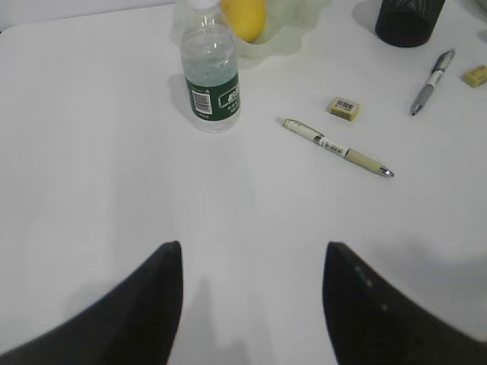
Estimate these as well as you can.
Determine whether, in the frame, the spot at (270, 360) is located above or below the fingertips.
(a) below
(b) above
(a) below
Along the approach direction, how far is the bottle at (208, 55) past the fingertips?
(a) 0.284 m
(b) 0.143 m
(a) 0.284 m
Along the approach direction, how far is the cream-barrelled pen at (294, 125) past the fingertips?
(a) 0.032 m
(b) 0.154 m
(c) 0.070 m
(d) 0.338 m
(d) 0.338 m
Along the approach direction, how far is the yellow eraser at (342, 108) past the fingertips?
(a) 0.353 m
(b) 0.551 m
(a) 0.353 m
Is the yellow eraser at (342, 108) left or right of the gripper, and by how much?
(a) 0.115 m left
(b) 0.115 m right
(b) 0.115 m right
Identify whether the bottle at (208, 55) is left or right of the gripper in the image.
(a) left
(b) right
(a) left
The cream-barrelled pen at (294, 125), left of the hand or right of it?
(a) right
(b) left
(a) right
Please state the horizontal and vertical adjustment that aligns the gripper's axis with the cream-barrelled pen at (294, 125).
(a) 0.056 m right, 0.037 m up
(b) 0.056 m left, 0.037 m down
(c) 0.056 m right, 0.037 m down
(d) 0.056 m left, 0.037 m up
(c) 0.056 m right, 0.037 m down
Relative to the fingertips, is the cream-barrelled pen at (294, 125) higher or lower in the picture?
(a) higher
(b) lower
(a) higher
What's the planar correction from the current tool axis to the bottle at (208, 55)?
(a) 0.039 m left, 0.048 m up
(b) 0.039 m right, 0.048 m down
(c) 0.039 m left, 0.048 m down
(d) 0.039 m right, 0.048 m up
(a) 0.039 m left, 0.048 m up
